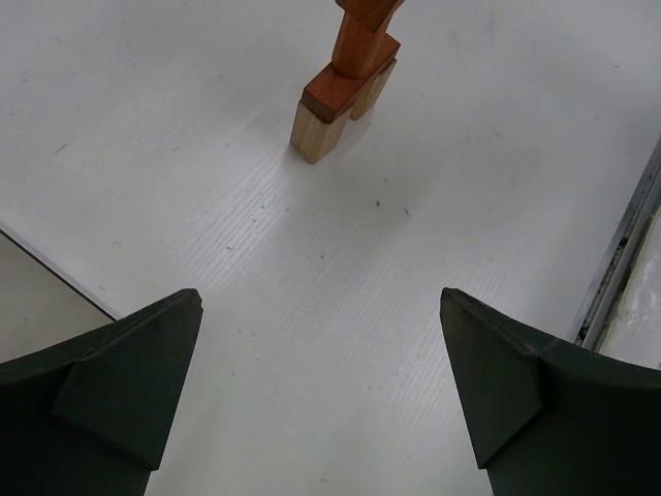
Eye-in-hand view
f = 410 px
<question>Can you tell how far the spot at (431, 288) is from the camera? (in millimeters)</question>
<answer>Its depth is about 343 millimeters.</answer>
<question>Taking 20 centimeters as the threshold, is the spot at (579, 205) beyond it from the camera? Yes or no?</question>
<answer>yes</answer>
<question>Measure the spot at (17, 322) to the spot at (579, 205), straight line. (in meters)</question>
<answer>0.490 meters</answer>
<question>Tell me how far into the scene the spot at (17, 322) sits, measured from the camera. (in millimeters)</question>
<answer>It's 267 millimeters away.</answer>
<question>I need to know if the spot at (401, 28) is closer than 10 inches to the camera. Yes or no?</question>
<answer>no</answer>
